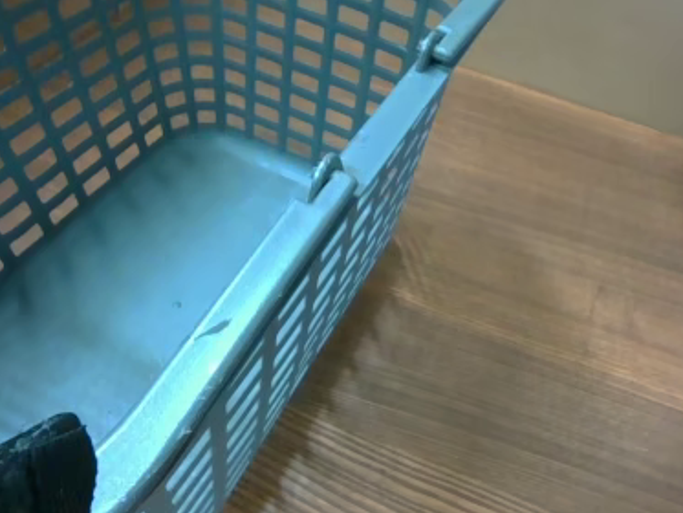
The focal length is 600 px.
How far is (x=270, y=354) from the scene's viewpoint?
10.42 inches

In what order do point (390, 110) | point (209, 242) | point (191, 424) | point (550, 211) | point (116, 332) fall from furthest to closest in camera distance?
1. point (550, 211)
2. point (209, 242)
3. point (116, 332)
4. point (390, 110)
5. point (191, 424)

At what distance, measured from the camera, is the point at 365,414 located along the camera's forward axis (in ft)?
1.474

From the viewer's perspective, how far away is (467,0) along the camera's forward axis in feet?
0.928

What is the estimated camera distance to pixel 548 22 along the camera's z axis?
25.93 inches

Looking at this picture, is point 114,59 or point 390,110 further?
point 114,59

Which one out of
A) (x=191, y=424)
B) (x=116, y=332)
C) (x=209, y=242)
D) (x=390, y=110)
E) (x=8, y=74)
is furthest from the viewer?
(x=209, y=242)

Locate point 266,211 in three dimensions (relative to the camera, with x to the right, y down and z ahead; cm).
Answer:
(-6.6, -4.0, 53.8)

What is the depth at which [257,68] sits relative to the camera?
1.705 ft

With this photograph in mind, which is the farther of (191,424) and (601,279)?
(601,279)

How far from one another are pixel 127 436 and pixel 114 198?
421 millimetres

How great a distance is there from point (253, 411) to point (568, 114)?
56.9 centimetres

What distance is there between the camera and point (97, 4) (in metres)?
0.444

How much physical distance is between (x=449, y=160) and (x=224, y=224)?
253 mm

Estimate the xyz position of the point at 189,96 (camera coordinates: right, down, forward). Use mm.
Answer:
(-139, -148, 558)

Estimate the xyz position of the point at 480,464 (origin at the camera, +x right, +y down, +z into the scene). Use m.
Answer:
(0.102, 0.151, 0.429)

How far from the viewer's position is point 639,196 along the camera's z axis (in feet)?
2.021

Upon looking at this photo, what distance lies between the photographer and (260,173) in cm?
56.4

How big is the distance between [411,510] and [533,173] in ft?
1.245

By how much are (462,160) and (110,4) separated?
1.187ft

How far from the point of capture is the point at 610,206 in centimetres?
60.3

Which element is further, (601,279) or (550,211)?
(550,211)

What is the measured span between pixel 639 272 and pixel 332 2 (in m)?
0.376
